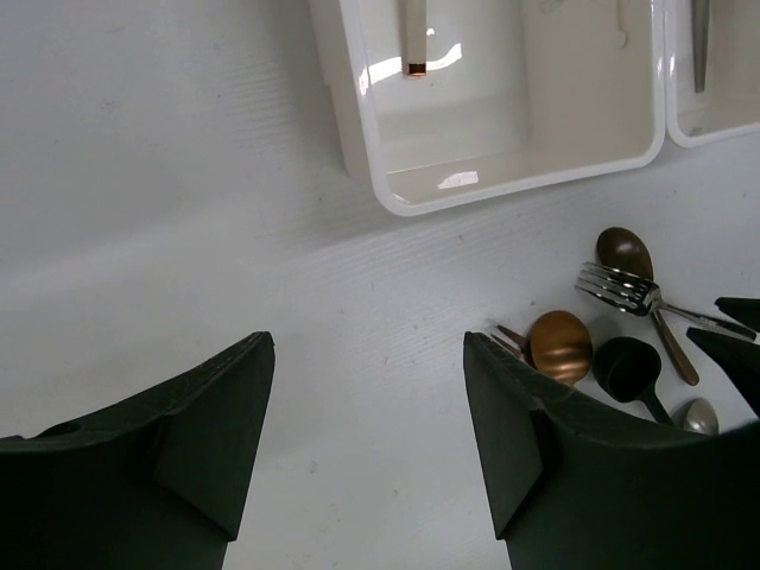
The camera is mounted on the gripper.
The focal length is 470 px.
Input: Vertical direction only, in the image: which way is the copper handle located at column 684, row 368 from the copper spoon located at column 621, row 249, up or down?
Output: down
Input: If the robot's other arm moved the silver fork located at column 632, row 293 into line with this gripper, toward which side of the image would it move it?
Output: left
Input: fingertips to the right of the copper handle located at column 684, row 368?
Output: nope
